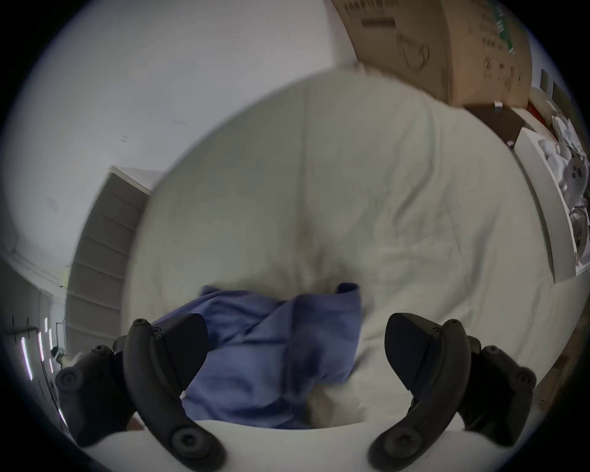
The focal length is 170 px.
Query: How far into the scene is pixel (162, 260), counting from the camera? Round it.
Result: ~45cm.
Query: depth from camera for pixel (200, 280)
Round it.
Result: ~32cm.
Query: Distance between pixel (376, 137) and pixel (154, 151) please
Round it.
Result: ~113cm.
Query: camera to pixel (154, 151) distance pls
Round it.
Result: ~73cm.
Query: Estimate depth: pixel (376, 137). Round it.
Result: ~27cm.
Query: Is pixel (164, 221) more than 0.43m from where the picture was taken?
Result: Yes.
